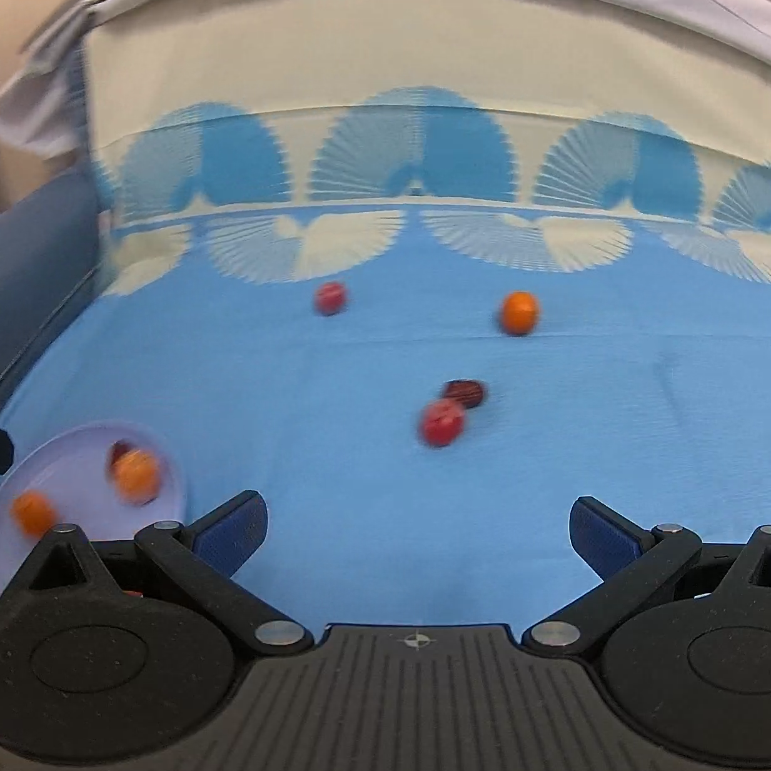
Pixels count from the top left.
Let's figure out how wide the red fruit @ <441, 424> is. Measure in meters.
0.030 meters
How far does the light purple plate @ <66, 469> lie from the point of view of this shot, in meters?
0.296 meters
